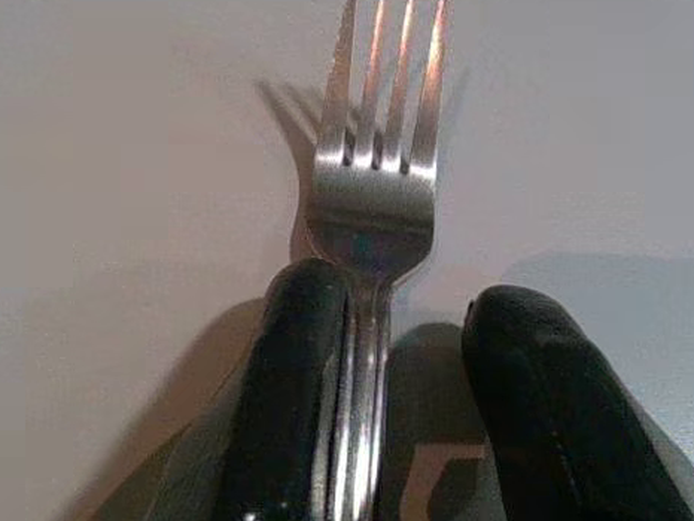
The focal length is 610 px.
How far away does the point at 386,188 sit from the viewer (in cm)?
11.6

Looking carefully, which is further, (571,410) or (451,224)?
(451,224)

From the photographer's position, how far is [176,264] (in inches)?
4.43

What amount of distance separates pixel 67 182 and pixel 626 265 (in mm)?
111

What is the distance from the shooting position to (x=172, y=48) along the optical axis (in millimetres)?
133

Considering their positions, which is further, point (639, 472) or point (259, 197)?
point (259, 197)

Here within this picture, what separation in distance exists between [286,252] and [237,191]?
1.7cm

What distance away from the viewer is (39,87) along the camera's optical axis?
128 millimetres

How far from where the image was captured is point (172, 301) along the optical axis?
0.359 ft

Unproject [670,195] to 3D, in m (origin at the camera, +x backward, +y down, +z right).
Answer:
(-0.122, -0.014, 0.068)

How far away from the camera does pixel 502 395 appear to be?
79 millimetres

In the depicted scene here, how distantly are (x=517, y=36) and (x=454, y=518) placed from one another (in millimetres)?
104

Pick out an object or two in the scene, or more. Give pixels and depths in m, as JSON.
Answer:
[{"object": "silver fork", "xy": [381, 191], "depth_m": 0.116}]

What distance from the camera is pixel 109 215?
0.116 m

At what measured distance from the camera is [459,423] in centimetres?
10.0

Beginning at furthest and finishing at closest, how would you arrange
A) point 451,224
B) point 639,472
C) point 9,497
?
point 451,224
point 9,497
point 639,472

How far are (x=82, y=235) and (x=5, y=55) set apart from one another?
50mm

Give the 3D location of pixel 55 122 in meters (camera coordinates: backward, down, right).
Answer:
(-0.125, -0.028, -0.060)
